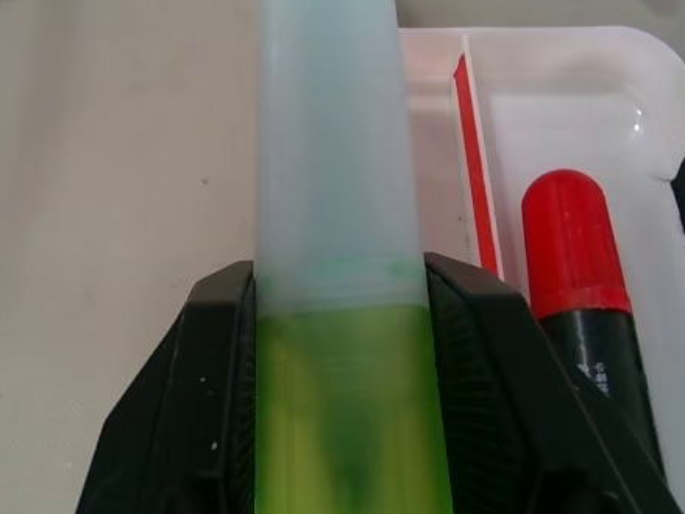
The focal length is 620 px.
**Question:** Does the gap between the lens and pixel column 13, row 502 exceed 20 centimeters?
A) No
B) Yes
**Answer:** A)

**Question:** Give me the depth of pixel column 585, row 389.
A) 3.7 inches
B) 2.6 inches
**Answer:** B)

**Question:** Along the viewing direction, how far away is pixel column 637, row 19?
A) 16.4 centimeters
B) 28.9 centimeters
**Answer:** A)

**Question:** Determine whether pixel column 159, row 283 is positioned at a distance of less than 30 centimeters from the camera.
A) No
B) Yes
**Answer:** B)

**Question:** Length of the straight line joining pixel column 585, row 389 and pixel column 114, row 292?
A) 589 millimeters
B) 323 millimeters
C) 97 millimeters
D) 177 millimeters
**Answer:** C)

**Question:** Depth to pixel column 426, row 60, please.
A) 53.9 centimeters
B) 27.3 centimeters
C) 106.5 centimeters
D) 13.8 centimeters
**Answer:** D)

